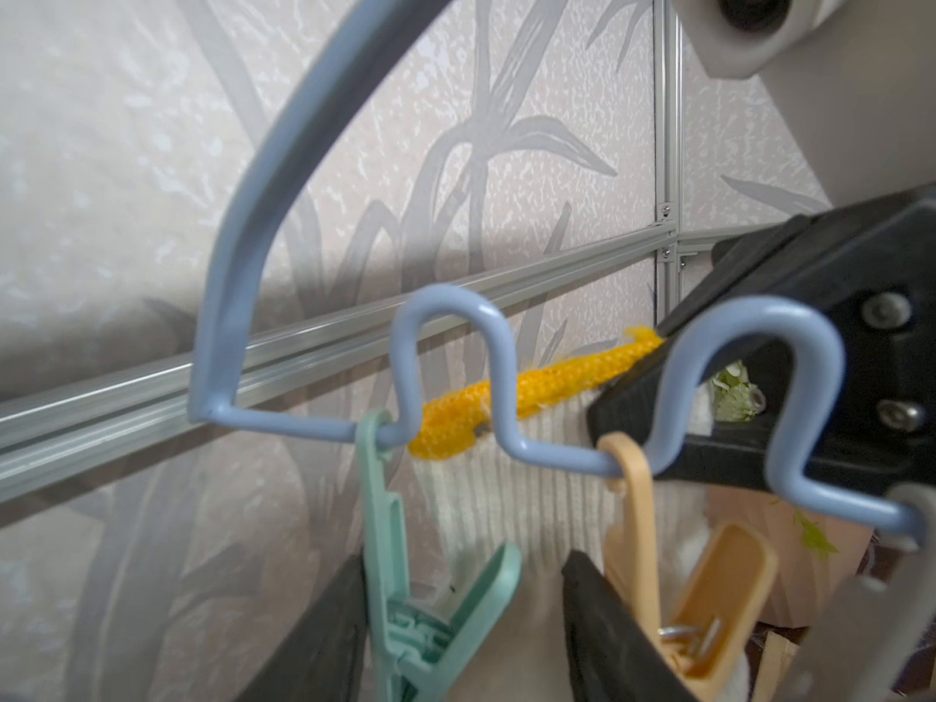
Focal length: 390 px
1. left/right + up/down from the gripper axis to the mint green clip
0.9 cm left, then 0.3 cm down
